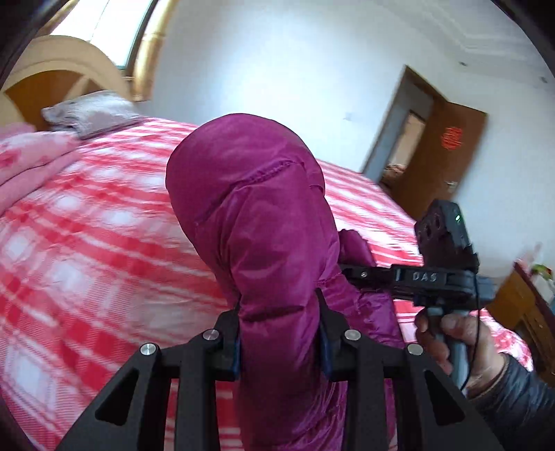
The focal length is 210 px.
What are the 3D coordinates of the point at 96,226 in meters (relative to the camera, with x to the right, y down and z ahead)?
(-0.295, -0.021, 0.254)

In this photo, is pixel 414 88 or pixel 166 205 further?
pixel 414 88

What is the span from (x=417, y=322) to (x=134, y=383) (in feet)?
0.766

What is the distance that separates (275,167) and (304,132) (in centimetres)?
215.1

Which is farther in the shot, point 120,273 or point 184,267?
point 184,267

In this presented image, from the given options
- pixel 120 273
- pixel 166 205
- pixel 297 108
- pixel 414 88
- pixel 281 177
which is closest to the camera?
pixel 281 177

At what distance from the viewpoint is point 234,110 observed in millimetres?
1741

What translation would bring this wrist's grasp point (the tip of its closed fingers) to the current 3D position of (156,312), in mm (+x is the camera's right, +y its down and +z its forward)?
(-136, 47, 70)

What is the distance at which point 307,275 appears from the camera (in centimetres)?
9.3

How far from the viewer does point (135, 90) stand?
100.8cm

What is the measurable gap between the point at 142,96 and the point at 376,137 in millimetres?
2332

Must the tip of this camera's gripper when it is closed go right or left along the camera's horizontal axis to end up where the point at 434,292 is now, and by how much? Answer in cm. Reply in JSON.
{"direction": "right", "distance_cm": 13.9}

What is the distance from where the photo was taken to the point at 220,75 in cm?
150.5

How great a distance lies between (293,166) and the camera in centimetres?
10.7

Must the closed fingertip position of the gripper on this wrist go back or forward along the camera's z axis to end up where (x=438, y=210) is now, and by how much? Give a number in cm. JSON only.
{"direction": "forward", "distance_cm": 4.2}

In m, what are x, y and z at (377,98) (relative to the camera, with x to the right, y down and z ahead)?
(1.072, -1.524, 1.769)

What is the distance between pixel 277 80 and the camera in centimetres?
161.7

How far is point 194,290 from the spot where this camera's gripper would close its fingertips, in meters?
0.158

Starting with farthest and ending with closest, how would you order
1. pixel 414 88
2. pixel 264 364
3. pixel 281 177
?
pixel 414 88
pixel 281 177
pixel 264 364

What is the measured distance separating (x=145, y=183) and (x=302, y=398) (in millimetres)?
490

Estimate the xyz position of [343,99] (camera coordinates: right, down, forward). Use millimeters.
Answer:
(668, -1432, 1778)

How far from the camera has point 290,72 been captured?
5.174 ft

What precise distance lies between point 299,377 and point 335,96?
2322 millimetres

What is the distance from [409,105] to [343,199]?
12.362ft

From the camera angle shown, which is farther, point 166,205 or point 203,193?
point 166,205

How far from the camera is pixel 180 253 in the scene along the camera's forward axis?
28.5 centimetres

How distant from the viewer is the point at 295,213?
98mm
